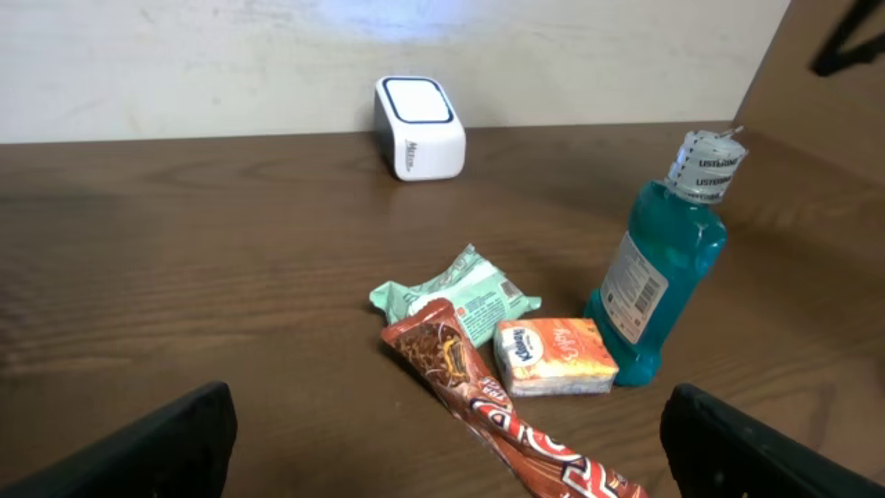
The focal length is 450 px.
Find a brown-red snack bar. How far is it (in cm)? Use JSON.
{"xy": [484, 394], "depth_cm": 26.9}
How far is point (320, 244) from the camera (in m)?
0.407
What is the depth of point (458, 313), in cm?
31.3
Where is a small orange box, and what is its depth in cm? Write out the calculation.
Pixel: (553, 354)
Edges: (496, 358), (610, 354)
Apparent size = √((610 − 496)² + (358 − 354)²) = 114 px
Actual size ≈ 7.8 cm
Distance from the camera = focal length × actual size / apparent size = 450 × 7.8 / 114 = 30.8 cm
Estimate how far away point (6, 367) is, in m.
0.265
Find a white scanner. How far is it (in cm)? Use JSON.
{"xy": [418, 127], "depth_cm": 50.3}
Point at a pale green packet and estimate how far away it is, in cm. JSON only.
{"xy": [470, 289], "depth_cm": 33.0}
